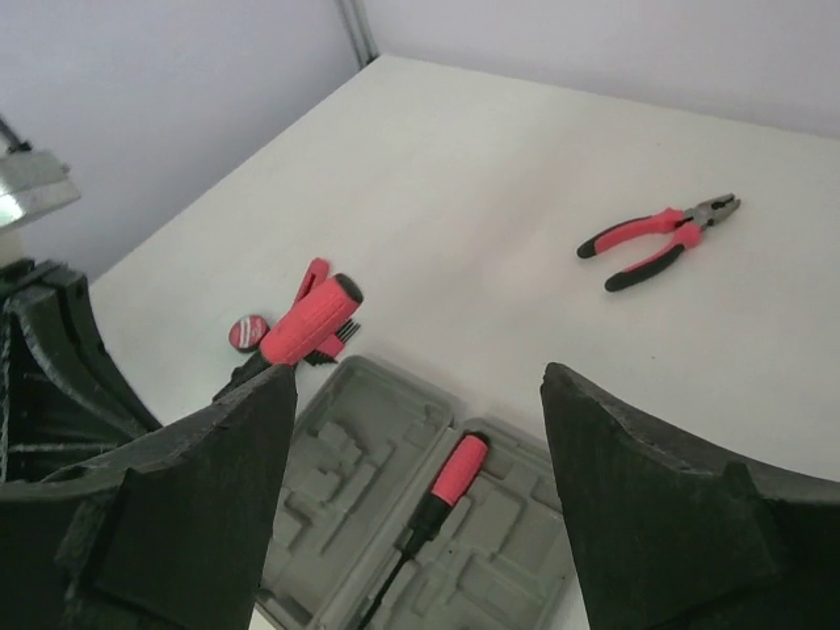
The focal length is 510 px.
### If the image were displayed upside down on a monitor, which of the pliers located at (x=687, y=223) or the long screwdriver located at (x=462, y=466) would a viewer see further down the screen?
the pliers

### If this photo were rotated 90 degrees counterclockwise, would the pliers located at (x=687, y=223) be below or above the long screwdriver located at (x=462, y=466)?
above

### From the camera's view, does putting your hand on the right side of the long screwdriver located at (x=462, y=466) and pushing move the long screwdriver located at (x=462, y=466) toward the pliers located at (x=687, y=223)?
no

